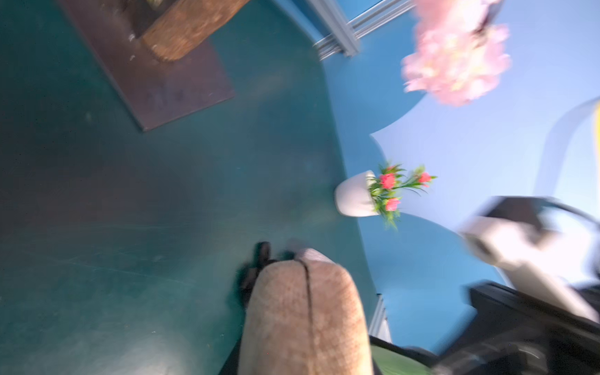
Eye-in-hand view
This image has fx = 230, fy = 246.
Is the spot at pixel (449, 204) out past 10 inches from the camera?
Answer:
yes
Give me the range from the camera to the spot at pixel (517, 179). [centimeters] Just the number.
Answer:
52.7
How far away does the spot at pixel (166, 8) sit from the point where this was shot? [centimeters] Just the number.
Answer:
18.2
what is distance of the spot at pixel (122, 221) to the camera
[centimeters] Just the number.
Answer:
16.7
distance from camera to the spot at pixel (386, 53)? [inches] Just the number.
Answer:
23.4
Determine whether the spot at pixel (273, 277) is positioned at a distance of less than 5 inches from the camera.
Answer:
yes
